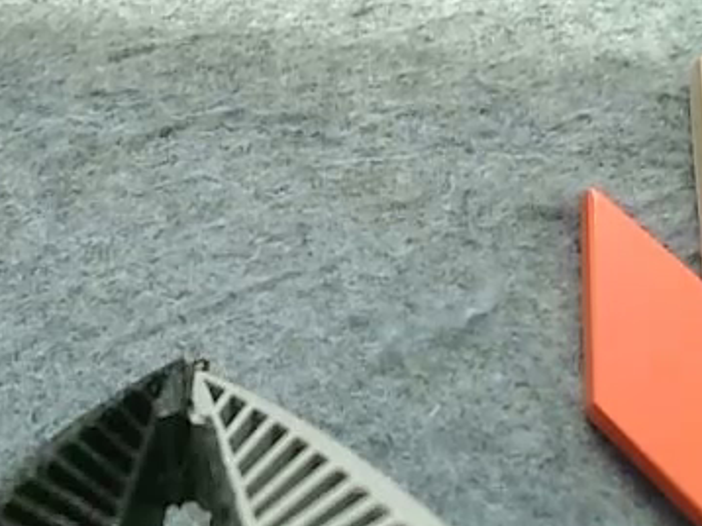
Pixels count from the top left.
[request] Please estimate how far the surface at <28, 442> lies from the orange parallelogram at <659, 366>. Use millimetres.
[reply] 129 millimetres
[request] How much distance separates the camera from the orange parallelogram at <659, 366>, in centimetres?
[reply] 18.2 centimetres
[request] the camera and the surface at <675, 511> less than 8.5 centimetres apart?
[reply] no
